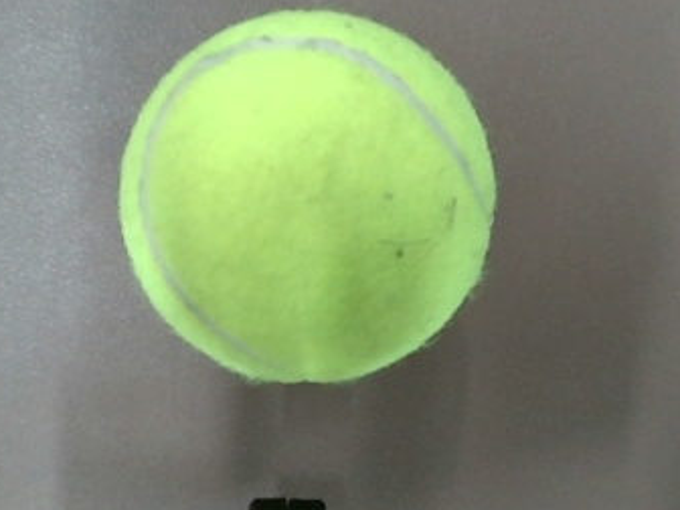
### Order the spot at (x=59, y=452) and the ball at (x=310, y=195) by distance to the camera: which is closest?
ball at (x=310, y=195)

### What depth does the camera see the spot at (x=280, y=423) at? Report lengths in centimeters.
17.5

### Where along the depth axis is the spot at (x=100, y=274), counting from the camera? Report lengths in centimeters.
16.7

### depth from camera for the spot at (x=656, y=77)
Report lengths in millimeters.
178

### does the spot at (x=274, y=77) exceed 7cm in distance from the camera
yes

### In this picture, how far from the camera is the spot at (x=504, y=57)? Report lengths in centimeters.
17.3

